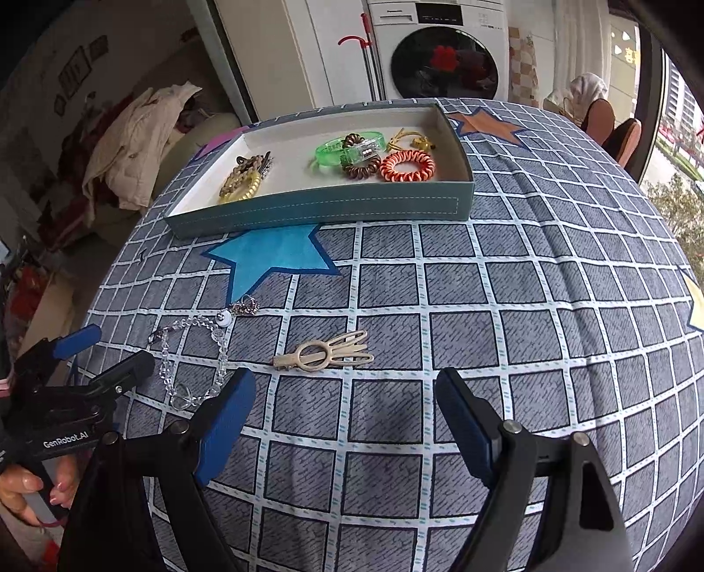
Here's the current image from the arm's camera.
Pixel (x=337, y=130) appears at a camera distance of 32.8 cm.
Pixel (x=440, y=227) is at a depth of 19.2 cm.
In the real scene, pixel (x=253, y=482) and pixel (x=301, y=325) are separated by 10.1 cm, point to point.
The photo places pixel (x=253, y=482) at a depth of 11.8 cm.
